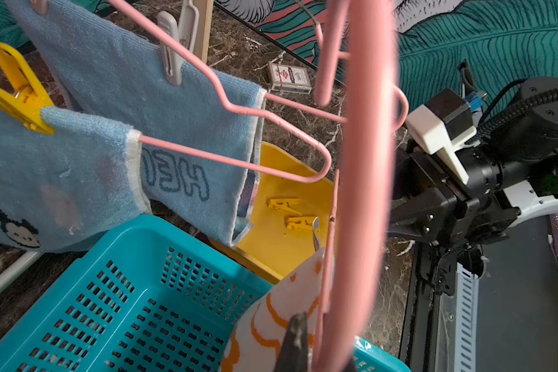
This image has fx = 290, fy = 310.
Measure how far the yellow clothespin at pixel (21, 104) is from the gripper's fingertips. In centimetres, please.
18.3
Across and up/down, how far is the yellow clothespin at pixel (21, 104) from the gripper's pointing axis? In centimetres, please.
left: 15.4 and up: 4.4
